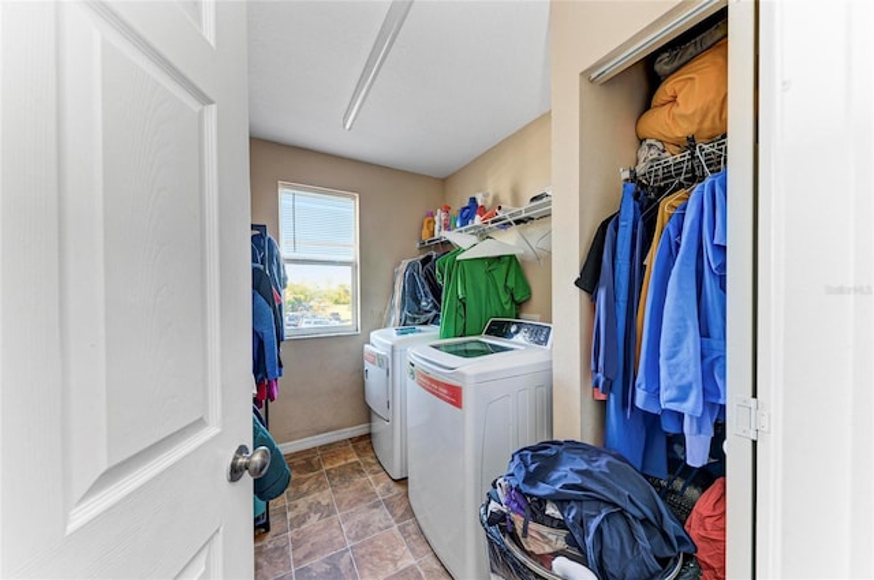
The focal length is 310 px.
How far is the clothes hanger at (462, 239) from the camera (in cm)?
232.6
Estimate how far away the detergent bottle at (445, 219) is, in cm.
295.3
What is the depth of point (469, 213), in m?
2.600
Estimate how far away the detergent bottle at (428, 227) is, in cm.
316.8
